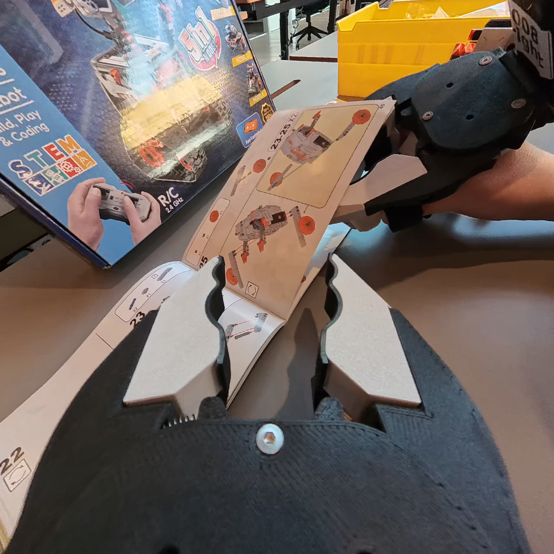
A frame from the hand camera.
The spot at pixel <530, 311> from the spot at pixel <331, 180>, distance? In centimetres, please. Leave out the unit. 17.7
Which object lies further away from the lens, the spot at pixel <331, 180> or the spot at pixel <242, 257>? spot at pixel <242, 257>
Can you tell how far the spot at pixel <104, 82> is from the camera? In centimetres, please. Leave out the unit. 19.1
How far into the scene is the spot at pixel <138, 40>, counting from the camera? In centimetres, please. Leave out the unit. 20.6
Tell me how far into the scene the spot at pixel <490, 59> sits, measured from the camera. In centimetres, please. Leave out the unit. 14.1
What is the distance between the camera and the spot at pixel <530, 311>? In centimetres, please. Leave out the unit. 17.3
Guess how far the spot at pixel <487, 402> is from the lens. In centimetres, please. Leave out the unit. 14.2
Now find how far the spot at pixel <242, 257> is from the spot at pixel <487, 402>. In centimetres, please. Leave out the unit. 19.2
